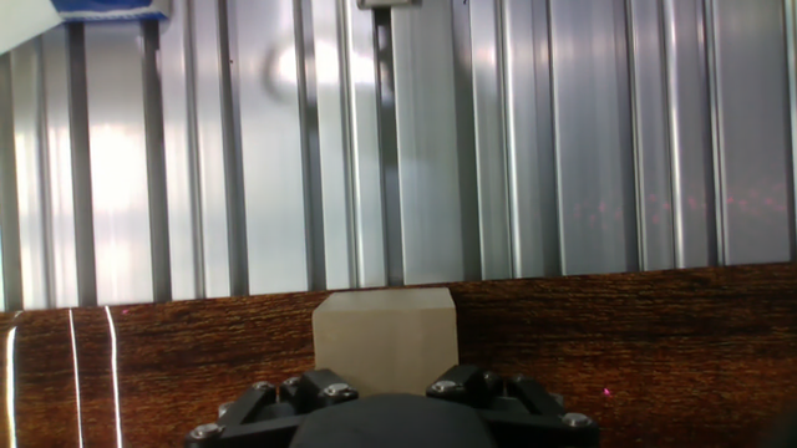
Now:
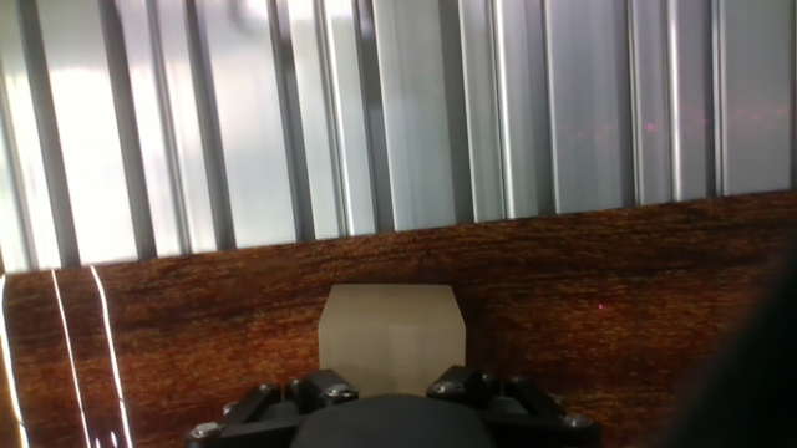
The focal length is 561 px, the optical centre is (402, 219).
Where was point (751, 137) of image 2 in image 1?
[750, 211]
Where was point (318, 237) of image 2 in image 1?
[329, 288]
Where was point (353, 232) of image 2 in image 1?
[363, 285]
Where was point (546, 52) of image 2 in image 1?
[553, 124]
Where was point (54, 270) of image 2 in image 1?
[71, 309]
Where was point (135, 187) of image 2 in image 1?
[158, 232]
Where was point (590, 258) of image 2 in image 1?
[595, 321]
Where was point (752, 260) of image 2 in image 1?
[755, 331]
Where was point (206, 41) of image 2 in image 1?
[238, 101]
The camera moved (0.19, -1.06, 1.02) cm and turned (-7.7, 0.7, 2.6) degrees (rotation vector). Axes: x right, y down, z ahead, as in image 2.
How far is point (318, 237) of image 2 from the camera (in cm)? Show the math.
In image 1: (329, 288)
Lens distortion: small
Without the rotation = (329, 288) rotated by (7.7, -0.7, -2.6) degrees = (324, 216)
Shift in y = 216 - 237 = -21 px
Pixels from centre = 216 - 219 = -3 px
Depth = (focal length * move down - pixels from centre * move ahead) / shift = (561 * (-1.06) - (-3) * 1.02) / (-21) = (-594.66 - (-3.06)) / (-21) = -591.6 / (-21) = 28.2 cm
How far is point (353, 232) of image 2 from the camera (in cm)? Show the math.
In image 1: (363, 285)
Lens distortion: small
Without the rotation = (363, 285) rotated by (7.7, -0.7, -2.6) degrees = (358, 211)
Shift in y = 211 - 232 = -21 px
Pixels from centre = 211 - 219 = -8 px
Depth = (focal length * move down - pixels from centre * move ahead) / shift = (561 * (-1.06) - (-8) * 1.02) / (-21) = (-594.66 - (-8.16)) / (-21) = -586.5 / (-21) = 27.9 cm
